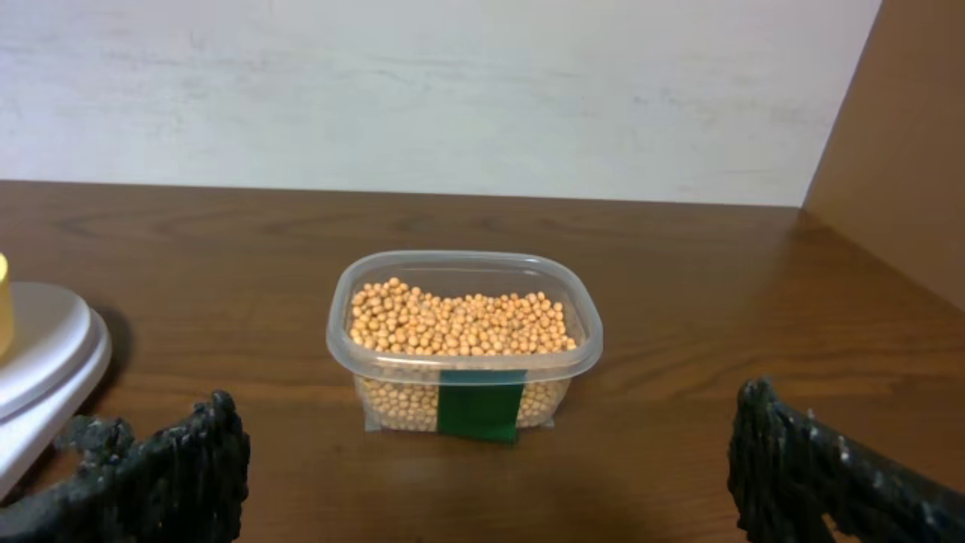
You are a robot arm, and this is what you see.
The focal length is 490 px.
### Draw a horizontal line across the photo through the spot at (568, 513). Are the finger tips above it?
yes

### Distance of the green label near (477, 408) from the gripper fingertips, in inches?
7.4 in

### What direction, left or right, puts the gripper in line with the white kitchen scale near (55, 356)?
left

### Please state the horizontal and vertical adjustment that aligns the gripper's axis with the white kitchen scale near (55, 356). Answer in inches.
9.6 in left, 3.6 in down

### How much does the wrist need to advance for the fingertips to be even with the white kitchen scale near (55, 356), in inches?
6.2 in

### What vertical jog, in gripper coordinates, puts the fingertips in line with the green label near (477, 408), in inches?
4.6 in down

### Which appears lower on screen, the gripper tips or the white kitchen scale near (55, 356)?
the gripper tips

